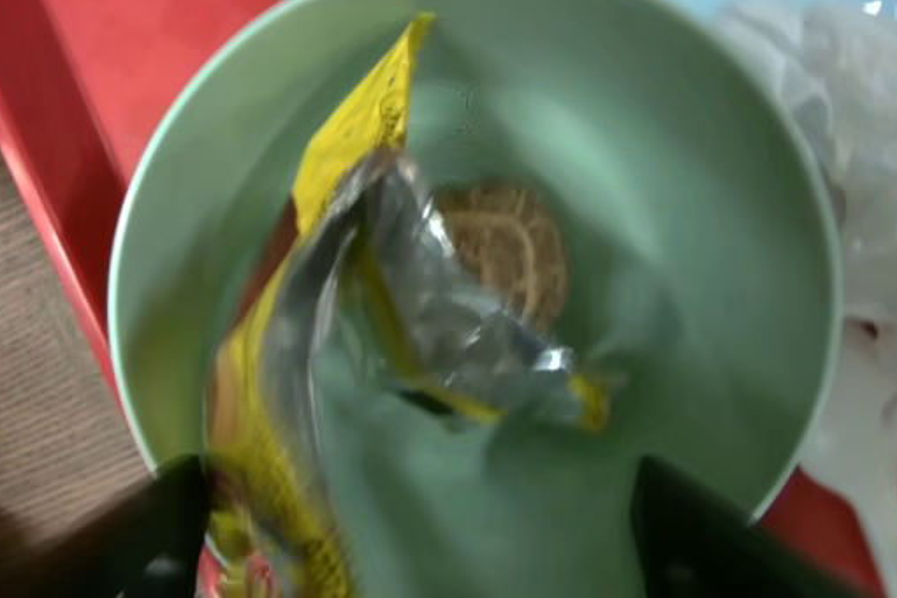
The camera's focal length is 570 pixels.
If the right side of the image is trimmed away right up to the gripper, is the white spoon seen at 855,449 removed?
yes

After the wrist spins the camera 360 degrees about its viewing axis, where does the red tray seen at 81,37 appear, right or left?
left

